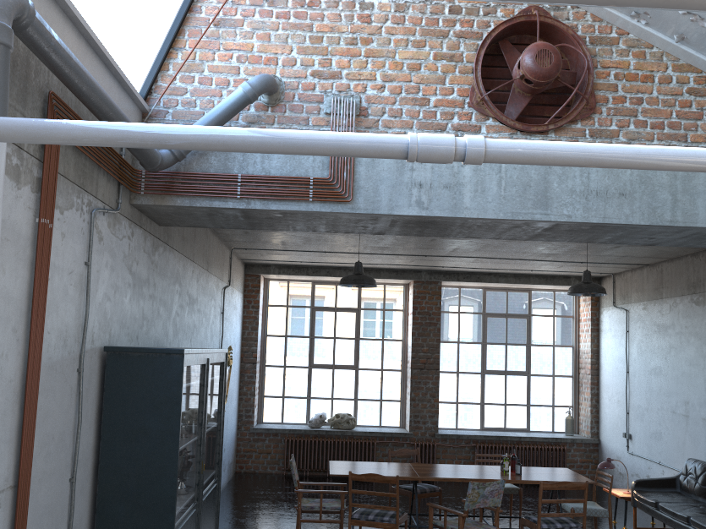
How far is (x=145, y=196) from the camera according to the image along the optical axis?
235 inches

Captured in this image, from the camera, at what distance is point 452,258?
40.5 ft

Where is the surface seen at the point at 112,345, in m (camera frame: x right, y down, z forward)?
(-1.81, 0.61, 5.64)

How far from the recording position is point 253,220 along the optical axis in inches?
257

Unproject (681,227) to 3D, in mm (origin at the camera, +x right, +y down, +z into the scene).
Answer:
(2695, -302, 6168)

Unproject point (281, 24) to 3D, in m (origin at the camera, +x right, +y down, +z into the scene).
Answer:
(-0.59, -2.01, 6.28)

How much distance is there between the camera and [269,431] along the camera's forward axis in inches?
546

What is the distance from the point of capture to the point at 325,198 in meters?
6.02

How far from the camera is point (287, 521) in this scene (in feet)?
32.9

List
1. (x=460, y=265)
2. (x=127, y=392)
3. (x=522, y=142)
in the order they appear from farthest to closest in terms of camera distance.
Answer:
(x=460, y=265), (x=127, y=392), (x=522, y=142)

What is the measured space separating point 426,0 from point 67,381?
4.16m

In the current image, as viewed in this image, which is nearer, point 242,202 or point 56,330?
point 56,330

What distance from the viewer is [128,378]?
5.29 metres

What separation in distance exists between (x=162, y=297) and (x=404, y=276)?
7.56m

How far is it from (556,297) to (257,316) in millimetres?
6048

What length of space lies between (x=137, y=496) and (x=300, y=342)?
9758 mm

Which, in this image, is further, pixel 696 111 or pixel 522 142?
pixel 696 111

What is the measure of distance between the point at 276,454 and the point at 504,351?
495 cm

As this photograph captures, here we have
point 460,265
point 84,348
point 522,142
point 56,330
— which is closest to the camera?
point 522,142

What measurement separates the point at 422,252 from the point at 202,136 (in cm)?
913

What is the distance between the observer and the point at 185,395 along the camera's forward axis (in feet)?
18.4

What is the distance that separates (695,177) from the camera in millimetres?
6144

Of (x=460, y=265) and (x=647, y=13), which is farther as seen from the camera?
(x=460, y=265)
